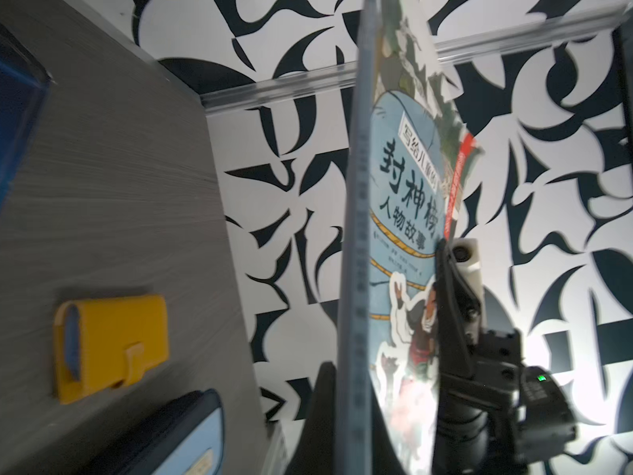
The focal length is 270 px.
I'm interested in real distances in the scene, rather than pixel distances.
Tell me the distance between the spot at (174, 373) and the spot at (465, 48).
30.6 in or so.
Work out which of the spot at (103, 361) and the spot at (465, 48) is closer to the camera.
That's the spot at (103, 361).
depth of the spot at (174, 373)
Somewhere near 14.5 in.
